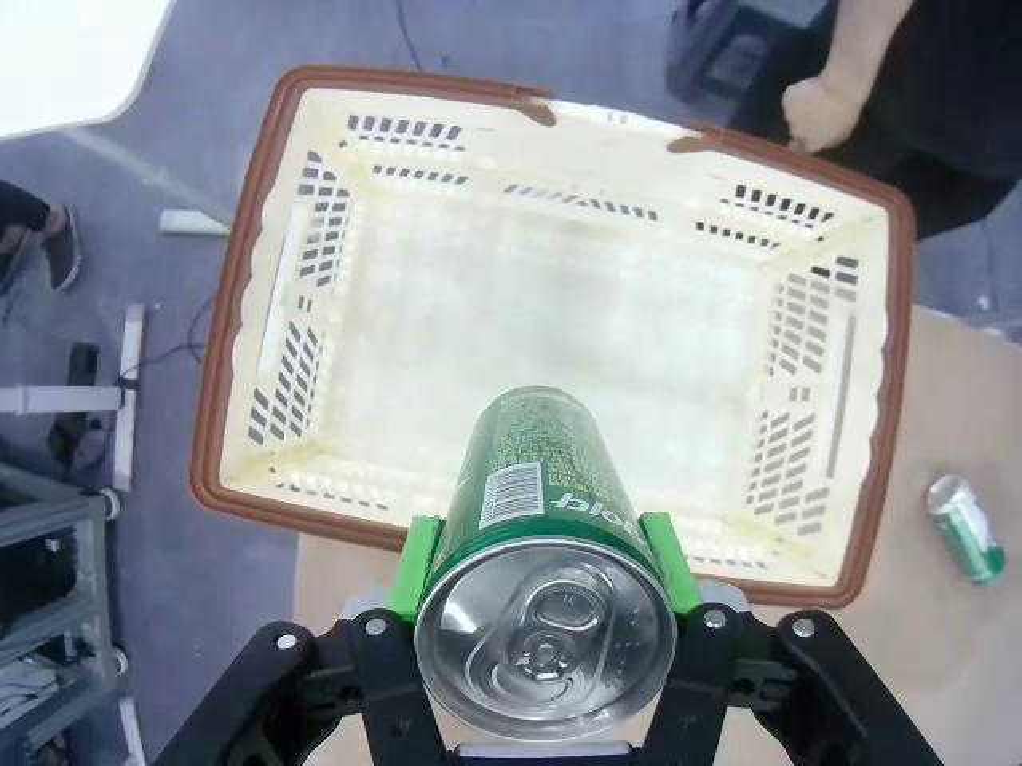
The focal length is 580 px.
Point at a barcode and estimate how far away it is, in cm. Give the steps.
Position in the image: (513, 495)
Opposite edges: (484, 500), (540, 487)
Span in pixels = √((540 - 484)² + (500 - 487)²) = 57 px
Physical span ≈ 1.2 cm
Depth = focal length × physical span / span in pixels = 580 × 1.2 / 57 = 12.2 cm
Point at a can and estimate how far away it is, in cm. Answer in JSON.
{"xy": [548, 631], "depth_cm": 10.5}
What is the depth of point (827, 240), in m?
0.369
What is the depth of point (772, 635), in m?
0.096
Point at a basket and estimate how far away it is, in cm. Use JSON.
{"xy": [452, 240], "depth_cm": 47.7}
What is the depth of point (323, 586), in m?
0.477
